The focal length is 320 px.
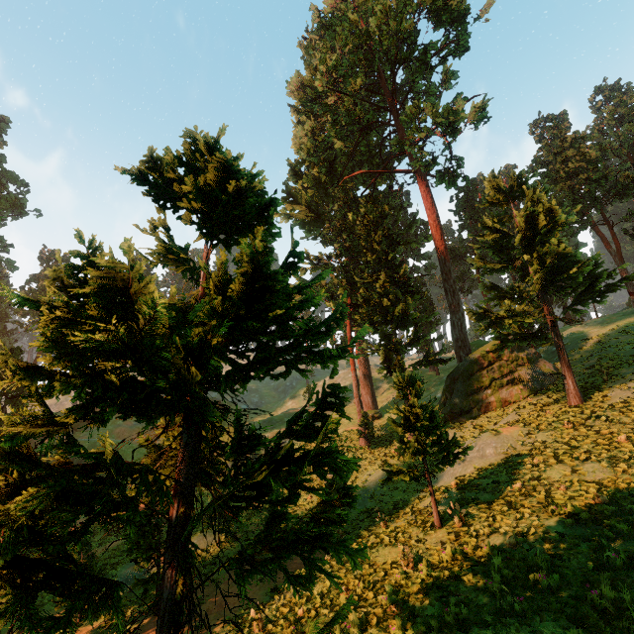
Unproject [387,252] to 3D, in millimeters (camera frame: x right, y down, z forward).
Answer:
(6563, -6013, 29375)

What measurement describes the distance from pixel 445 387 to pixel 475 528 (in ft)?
68.0

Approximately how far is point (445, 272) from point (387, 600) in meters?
29.4

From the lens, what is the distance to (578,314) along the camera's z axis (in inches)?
778

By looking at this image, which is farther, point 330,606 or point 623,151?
point 623,151

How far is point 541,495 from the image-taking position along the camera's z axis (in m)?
11.3

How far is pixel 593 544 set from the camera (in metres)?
8.24

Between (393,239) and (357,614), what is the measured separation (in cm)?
2814

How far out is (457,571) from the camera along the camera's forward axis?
29.8ft

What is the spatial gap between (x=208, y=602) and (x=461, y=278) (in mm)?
55012

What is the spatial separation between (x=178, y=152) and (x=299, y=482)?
5.87 m

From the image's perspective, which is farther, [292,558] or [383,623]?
[292,558]

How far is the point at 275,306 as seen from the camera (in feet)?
16.7

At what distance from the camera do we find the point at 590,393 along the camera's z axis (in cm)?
1992

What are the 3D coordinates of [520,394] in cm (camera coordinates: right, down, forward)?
(1658, 633, 2581)

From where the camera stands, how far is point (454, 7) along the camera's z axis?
28.6m

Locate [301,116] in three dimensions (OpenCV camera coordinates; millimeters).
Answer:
(-2614, -34152, 53969)

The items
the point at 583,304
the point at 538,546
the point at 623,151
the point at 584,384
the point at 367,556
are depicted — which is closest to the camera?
the point at 367,556

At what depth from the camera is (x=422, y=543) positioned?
12047mm

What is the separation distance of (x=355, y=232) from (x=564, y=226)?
19.9 meters

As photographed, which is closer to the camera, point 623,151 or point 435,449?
point 435,449

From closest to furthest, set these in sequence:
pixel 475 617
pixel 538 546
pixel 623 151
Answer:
1. pixel 475 617
2. pixel 538 546
3. pixel 623 151

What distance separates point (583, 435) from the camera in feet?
50.0
